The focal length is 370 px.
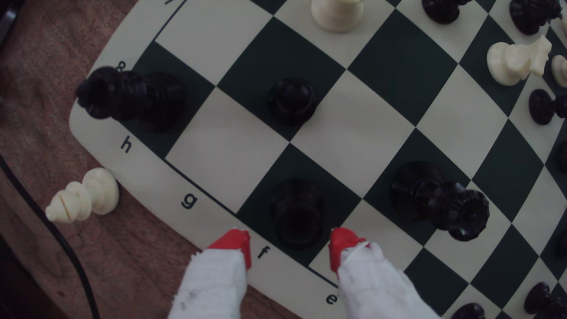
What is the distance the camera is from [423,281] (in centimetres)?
15.4

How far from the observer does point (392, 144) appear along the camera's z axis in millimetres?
143

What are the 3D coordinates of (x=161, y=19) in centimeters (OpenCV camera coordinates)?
(-5.7, -6.1, 13.1)

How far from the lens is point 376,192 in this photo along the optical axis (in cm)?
14.6

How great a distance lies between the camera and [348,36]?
0.14m

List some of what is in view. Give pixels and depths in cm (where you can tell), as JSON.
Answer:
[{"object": "white bishop", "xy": [82, 195], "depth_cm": 11.6}, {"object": "black cable", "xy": [64, 244]}]

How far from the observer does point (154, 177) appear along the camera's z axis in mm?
141

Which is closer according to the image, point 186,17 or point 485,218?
point 485,218

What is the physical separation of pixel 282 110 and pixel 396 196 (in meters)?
0.06

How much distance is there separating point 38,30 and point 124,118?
10.5 cm

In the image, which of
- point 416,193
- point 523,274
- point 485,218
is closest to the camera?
point 485,218

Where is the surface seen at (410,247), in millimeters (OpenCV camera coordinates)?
(50, 36, 151)

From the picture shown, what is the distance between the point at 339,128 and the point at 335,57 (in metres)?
0.03

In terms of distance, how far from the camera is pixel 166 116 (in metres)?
0.13

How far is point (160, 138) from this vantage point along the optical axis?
13.9cm

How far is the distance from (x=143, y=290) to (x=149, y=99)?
9.4 centimetres

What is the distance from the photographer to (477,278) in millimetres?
156

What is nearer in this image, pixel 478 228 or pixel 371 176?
pixel 478 228
